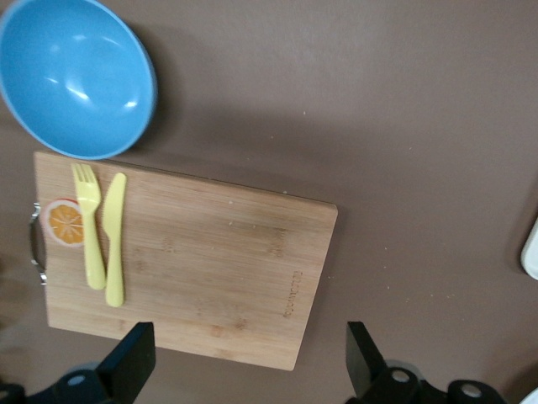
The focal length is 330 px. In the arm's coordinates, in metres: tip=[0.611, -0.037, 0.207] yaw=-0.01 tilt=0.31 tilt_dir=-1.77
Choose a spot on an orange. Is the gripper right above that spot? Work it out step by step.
Orange: at (62, 218)
Going straight down, the gripper lands at: (272, 193)
Error right in the picture ≈ -0.236 m
Error up in the picture ≈ -0.026 m
Picture right, in the arm's axes = (cos(yaw), sin(yaw)) = (cos(-0.01), sin(-0.01)) = (1.000, -0.010)
Picture up, in the arm's axes = (-sin(yaw), cos(yaw)) = (0.010, 1.000)
Move = error right * picture right + error up * picture up = -0.236 * (1.000, -0.010) + (-0.026) * (0.010, 1.000) = (-0.236, -0.024) m
Target = tip + move = (0.611, -0.037) + (-0.236, -0.024) = (0.375, -0.061) m
Length of the move = sqrt((-0.236)^2 + (-0.024)^2) = 0.237 m
Lined up (within 0.02 m)? 0.237 >= 0.02, so no
